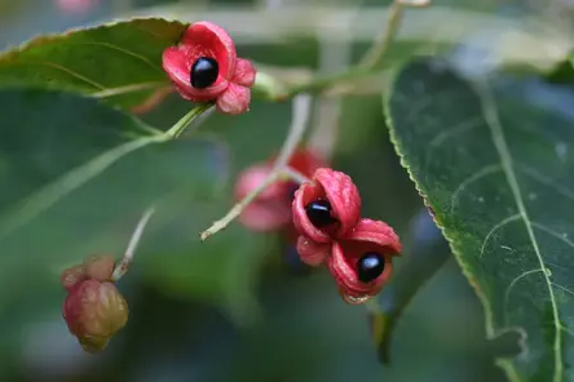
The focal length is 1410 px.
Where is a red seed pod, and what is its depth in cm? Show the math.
Position in the image: (210, 69)
Endpoints: (180, 40), (248, 106)
Apparent size = √((248 - 180)² + (106 - 40)²) = 95 px
Real size ≈ 1.2 cm
Depth = focal length · real size / apparent size = 1410 · 1.2 / 95 = 17.8 cm
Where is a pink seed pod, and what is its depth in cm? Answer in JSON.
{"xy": [95, 312], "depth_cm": 17.2}
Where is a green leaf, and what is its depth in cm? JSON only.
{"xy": [522, 231], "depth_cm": 18.1}
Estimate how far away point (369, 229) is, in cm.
18.0
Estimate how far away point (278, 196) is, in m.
0.22
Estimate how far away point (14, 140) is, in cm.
16.6
